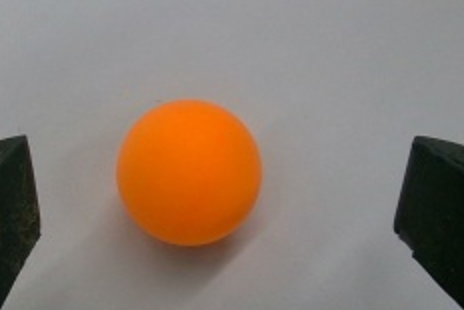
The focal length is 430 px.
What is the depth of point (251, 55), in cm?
16.9
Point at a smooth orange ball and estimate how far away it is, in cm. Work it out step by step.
Location: (189, 173)
Edges: (117, 174), (263, 174)
Size in the image = 263 - 117 = 146 px
Real size ~ 3.9 cm
Distance from the camera = focal length * real size / size in the image = 430 * 3.9 / 146 = 11.5 cm
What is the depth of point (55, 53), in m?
0.16
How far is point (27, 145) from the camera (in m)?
0.09
